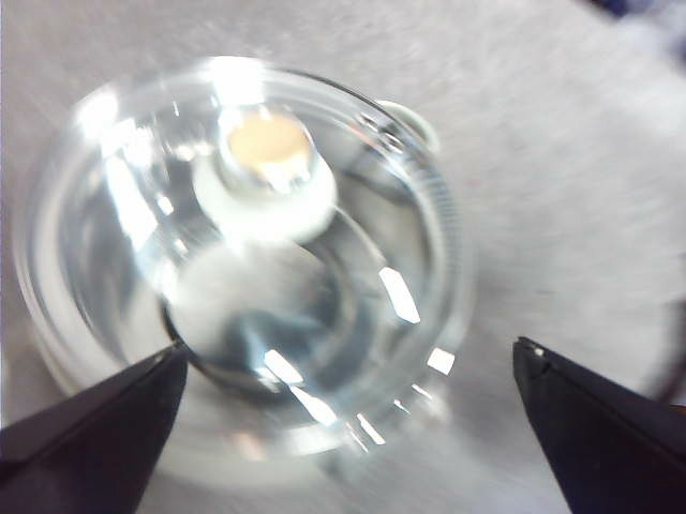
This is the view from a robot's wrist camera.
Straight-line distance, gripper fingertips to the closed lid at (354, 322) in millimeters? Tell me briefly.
Estimated at 237 millimetres.

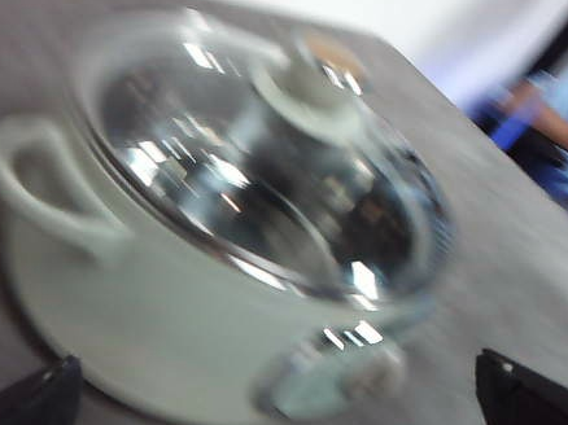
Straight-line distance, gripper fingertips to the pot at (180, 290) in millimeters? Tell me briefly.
Estimated at 127 millimetres.

